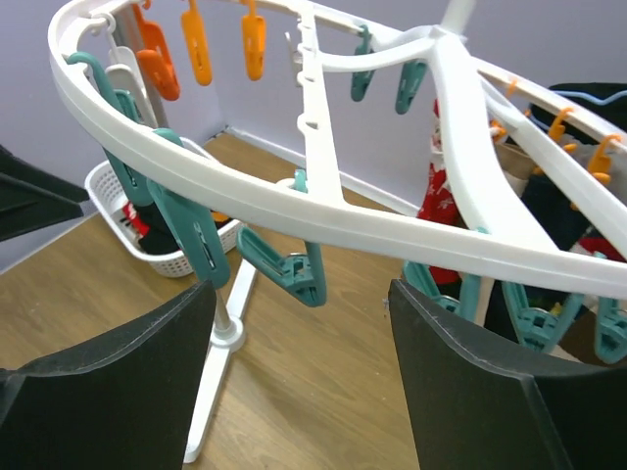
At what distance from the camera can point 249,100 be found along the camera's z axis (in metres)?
0.97

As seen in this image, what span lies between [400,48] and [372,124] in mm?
549

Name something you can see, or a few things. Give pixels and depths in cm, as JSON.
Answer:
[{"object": "free teal clip", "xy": [295, 269], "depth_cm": 16.3}]

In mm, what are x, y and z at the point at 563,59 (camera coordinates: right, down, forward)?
(337, -242, 517)

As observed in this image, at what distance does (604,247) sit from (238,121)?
0.92 meters

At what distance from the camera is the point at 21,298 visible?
2.277ft

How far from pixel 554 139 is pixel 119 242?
2.497 feet

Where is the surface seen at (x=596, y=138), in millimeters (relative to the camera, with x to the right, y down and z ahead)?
(258, -91, 350)

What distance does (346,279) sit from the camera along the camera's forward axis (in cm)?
69.7

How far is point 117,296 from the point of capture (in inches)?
27.09

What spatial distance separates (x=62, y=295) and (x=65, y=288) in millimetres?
15

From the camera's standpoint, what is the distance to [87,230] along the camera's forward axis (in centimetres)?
80.5

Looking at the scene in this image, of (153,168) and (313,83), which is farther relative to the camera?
(313,83)

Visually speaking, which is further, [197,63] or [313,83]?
[197,63]

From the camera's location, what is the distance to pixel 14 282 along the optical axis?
720 mm

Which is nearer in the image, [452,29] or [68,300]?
[452,29]

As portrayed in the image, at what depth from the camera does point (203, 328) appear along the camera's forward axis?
13.4 centimetres

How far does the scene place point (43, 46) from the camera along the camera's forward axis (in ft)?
2.19
